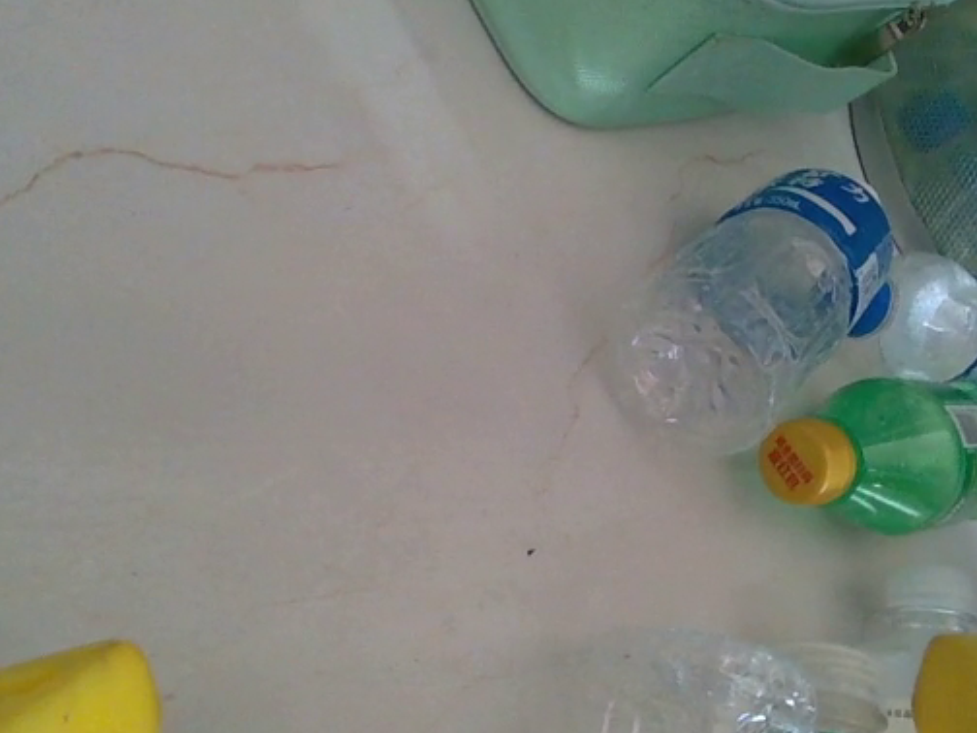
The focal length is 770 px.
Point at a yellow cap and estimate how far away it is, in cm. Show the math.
Location: (805, 458)
Edge pixels: (760, 460), (857, 460)
Apparent span = 857 - 760 = 97 px
Real span ≈ 3.2 cm
Depth = focal length × real span / apparent span = 770 × 3.2 / 97 = 25.4 cm
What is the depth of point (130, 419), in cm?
17.3
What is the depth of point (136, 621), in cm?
16.2
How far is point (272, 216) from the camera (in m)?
0.21
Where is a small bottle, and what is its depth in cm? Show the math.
Location: (904, 454)
Edge pixels: (903, 532), (910, 381)
Apparent span = √((910 - 903)² + (532 - 381)²) = 151 px
Real span ≈ 5.7 cm
Depth = focal length × real span / apparent span = 770 × 5.7 / 151 = 29.1 cm
